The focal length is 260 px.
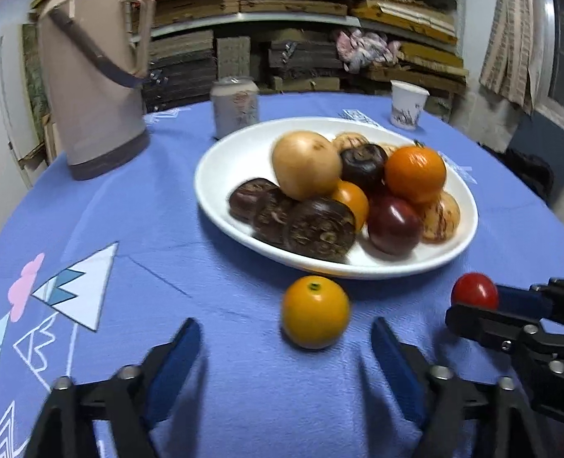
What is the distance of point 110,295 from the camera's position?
0.509 ft

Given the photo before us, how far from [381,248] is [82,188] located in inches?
15.13

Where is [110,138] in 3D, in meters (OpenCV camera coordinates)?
(-0.251, -0.140, 0.297)

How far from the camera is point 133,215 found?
226 millimetres

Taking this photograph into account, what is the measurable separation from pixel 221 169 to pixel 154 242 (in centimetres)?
9.3

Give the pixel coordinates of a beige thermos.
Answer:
(90,79)

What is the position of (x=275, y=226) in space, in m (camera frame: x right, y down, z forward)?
(-0.004, -0.001, 0.161)

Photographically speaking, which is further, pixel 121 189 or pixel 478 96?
pixel 478 96

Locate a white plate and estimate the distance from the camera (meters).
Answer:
(244, 153), 0.267 meters

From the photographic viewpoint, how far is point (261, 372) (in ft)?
0.39

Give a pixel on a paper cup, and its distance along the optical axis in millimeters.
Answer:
(407, 104), 380 millimeters

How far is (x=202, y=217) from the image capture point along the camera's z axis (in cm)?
21.5

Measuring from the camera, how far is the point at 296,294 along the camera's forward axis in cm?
12.1

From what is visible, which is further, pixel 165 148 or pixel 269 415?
pixel 165 148

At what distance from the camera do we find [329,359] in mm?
125

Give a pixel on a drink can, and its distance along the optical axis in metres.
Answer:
[236,106], 0.304 metres

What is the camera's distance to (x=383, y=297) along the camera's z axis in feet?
0.51

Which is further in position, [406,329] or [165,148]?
[165,148]

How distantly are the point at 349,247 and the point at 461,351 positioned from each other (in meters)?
0.10

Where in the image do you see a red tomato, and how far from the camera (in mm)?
(475, 292), 101 mm

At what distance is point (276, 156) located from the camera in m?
0.15

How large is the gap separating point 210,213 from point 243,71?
126.7 centimetres

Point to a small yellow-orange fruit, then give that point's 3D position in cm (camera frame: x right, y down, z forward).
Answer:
(315, 312), at (1.6, 3.9, 11.4)
